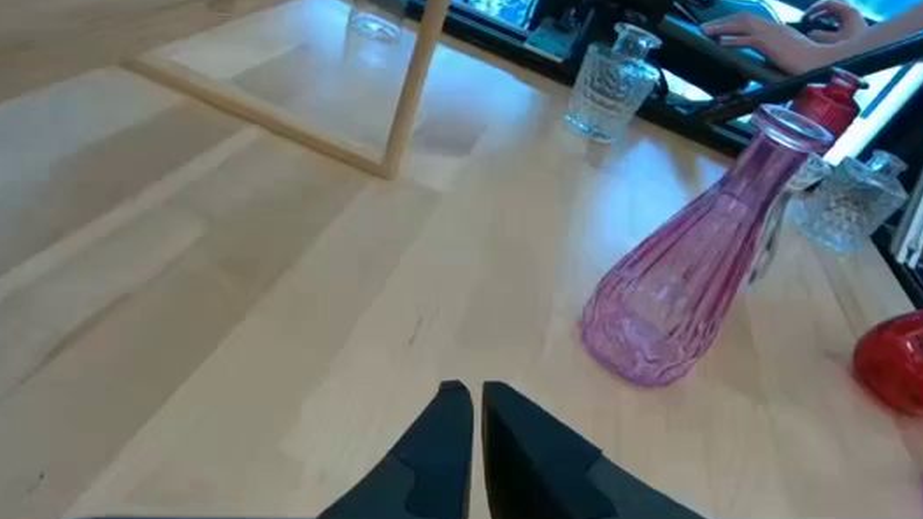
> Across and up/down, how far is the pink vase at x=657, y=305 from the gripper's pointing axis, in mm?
right: 114 mm, down: 46 mm
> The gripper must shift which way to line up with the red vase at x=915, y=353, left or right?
right
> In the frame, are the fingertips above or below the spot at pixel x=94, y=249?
below
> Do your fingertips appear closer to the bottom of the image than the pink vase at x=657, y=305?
yes
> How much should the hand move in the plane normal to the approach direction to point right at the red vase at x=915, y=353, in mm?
right: 308 mm, down: 97 mm
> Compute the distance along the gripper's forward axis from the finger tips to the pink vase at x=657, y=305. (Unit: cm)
about 18.4 cm
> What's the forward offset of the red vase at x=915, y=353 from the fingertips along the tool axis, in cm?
about 23.4 cm
